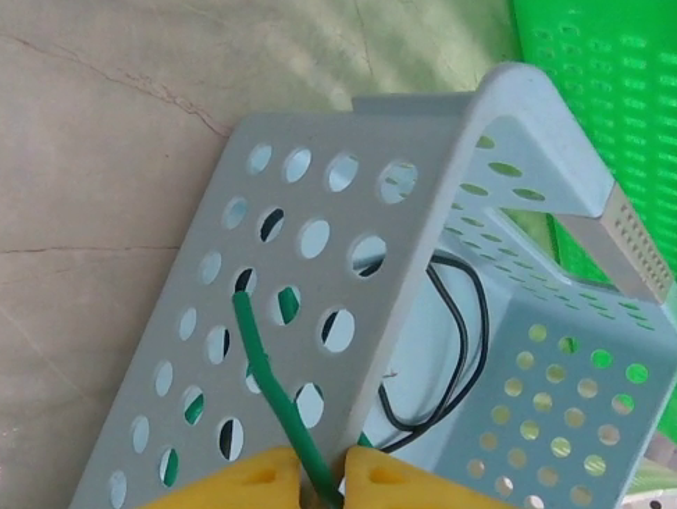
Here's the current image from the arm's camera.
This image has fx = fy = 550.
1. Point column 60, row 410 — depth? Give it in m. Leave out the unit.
0.146
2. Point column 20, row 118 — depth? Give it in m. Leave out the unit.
0.118
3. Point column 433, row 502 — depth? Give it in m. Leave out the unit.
0.070
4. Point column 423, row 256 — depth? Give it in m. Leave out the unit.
0.095
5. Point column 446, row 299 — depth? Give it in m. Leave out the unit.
0.240
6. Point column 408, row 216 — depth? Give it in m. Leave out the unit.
0.097
